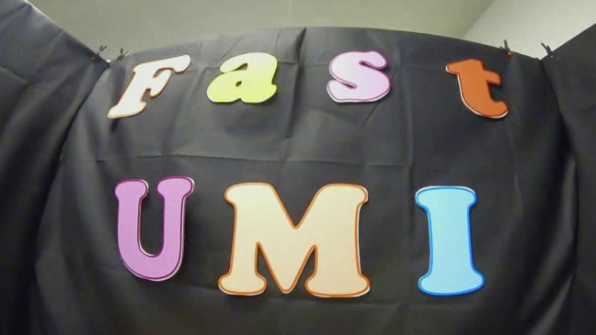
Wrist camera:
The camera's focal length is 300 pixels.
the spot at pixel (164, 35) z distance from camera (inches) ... 92
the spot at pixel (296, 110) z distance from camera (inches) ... 33
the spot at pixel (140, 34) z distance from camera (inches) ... 90
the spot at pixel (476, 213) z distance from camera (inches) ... 25
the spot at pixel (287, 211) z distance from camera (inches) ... 27
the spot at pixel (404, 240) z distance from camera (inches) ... 25
